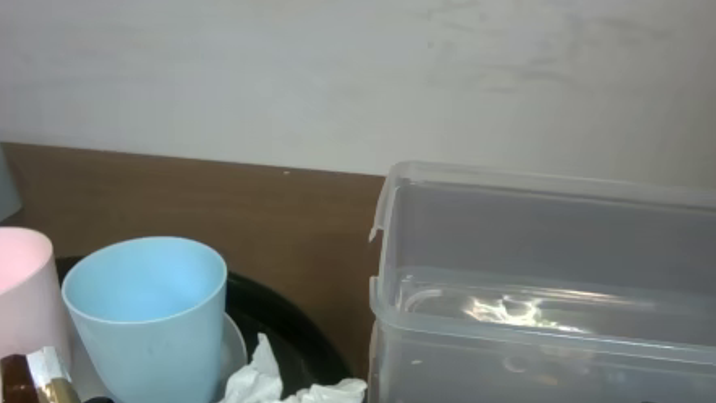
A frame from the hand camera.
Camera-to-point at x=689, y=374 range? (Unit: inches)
8.6 inches or so.
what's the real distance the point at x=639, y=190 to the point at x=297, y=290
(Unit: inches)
Just about 10.5 inches.
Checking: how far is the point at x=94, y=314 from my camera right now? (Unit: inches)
10.6 inches from the camera.
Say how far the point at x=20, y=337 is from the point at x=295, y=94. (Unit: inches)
About 15.9 inches, straight-line.
